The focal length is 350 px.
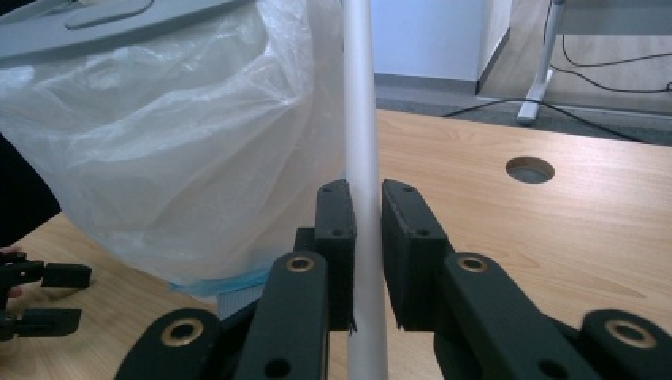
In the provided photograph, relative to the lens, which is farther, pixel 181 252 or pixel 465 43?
pixel 465 43

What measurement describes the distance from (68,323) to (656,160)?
59.9cm

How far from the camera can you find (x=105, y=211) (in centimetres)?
19.4

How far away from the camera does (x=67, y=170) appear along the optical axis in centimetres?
17.4

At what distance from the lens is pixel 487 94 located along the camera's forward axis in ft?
5.523

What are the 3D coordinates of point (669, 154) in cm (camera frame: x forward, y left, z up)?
(37.1, -36.2, 3.8)

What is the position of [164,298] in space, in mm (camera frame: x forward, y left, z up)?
(341, 171, -109)

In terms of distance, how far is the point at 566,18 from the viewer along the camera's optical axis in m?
1.446

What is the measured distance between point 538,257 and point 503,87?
1640 millimetres

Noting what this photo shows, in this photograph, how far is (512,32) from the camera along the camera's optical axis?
2.190m

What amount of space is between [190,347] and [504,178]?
397mm

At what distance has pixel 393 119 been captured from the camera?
52.1cm

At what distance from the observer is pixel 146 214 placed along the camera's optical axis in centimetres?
19.2

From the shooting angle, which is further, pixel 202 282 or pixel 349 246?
pixel 202 282

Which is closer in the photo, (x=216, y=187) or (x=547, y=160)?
(x=216, y=187)

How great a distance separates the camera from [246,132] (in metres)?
0.165

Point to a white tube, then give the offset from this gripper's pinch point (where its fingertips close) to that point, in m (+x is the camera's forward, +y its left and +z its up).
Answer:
(360, 119), offset (0.006, 0.000, 0.031)

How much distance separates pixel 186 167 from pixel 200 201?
0.029 m
